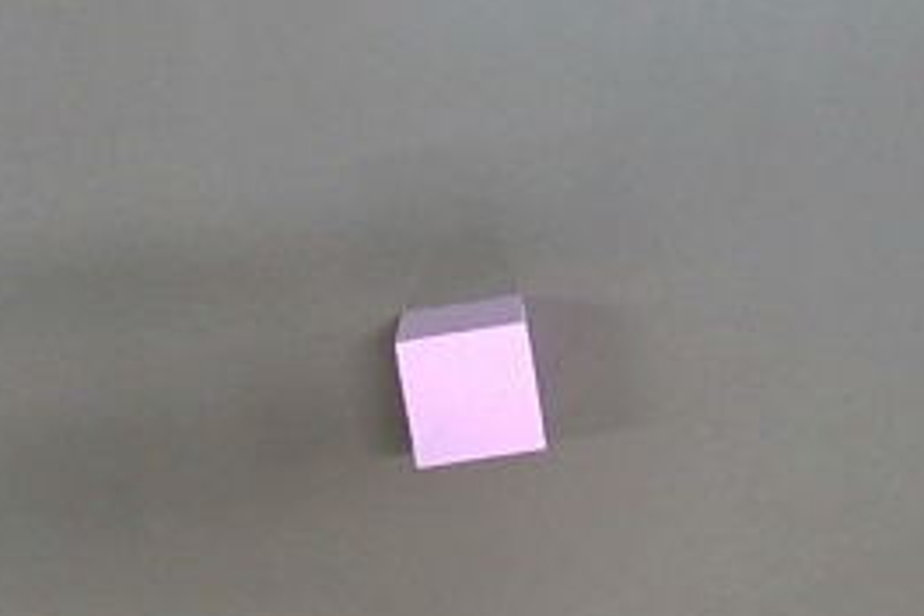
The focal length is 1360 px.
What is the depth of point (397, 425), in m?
0.68
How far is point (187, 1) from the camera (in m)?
0.65
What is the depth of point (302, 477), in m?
0.68
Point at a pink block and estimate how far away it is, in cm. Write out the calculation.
Position in the image: (467, 351)
Edges: (457, 307), (480, 456)
Apparent span = sqrt((480 - 457)**2 + (456 - 307)**2) = 151 px
True span ~ 6.9 cm
Depth = focal length * true span / apparent span = 1360 * 6.9 / 151 = 62.1 cm
